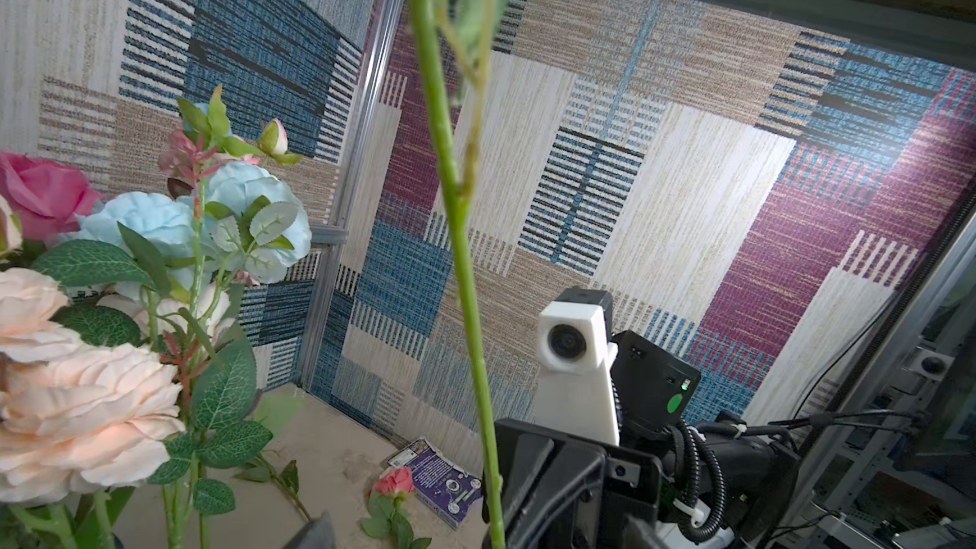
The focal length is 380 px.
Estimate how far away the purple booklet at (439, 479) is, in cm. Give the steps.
Actual size ≈ 18.8 cm
Edges: (404, 447), (469, 507)
Apparent size = √((469 - 404)² + (507 - 447)²) = 88 px
Distance = focal length × actual size / apparent size = 380 × 18.8 / 88 = 81.2 cm
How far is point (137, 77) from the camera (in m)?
0.466
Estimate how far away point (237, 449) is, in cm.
24.4
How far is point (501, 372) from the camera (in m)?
0.811
